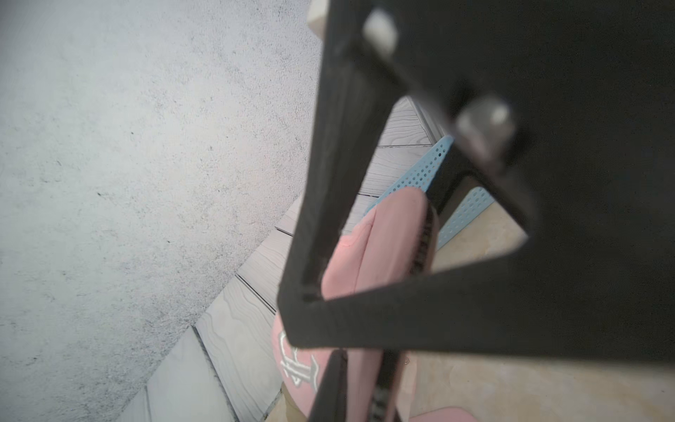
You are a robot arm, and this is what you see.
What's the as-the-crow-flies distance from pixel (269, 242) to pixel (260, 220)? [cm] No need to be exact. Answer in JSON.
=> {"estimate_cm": 5}
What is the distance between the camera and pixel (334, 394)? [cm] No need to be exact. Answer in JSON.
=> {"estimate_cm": 7}
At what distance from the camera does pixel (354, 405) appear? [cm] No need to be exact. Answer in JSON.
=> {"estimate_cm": 6}
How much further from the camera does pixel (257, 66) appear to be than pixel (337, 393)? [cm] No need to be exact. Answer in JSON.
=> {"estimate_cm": 41}
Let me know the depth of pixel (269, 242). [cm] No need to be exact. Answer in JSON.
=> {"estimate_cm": 52}
